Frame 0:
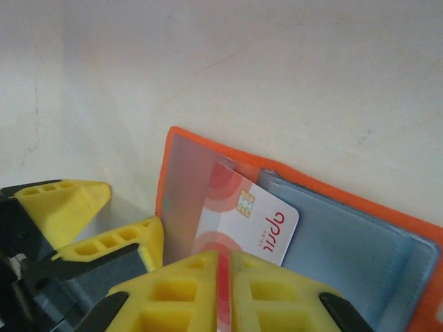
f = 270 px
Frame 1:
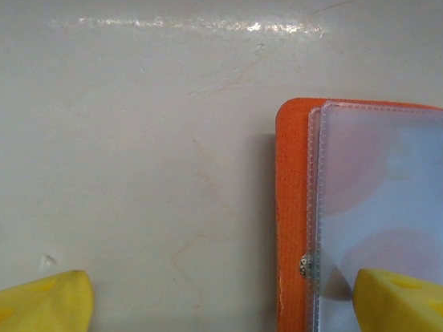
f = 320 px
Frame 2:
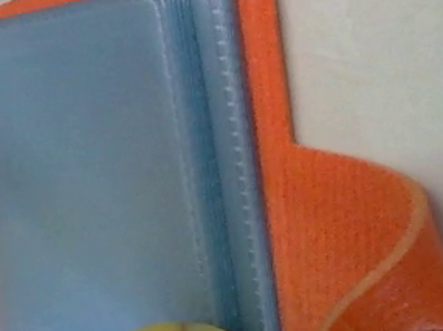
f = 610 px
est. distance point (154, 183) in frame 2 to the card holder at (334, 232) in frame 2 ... 0.028m
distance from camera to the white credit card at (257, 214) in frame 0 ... 0.133m
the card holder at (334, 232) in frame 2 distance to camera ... 0.079m
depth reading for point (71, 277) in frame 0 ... 0.118m
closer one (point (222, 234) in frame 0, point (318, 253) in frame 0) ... point (318, 253) in frame 0
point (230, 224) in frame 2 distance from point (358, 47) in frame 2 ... 0.030m
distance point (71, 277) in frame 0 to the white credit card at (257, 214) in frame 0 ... 0.089m
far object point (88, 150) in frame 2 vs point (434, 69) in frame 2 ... point (88, 150) in frame 2
